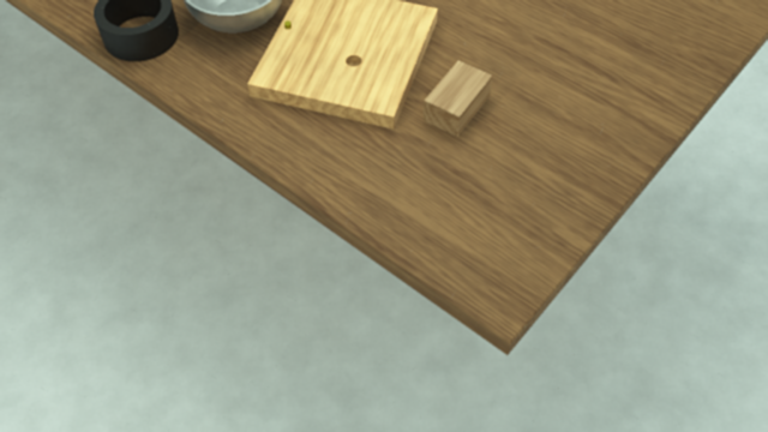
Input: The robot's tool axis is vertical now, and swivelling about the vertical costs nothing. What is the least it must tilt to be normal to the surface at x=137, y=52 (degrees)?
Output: 90°
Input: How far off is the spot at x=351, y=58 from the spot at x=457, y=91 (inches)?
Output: 6 in
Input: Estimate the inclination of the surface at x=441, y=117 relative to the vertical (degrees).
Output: 0°
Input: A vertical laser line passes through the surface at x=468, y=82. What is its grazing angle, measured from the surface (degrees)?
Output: 90°
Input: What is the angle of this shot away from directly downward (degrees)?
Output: 36°
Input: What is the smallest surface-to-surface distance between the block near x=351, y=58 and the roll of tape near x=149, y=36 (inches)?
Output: 5 in
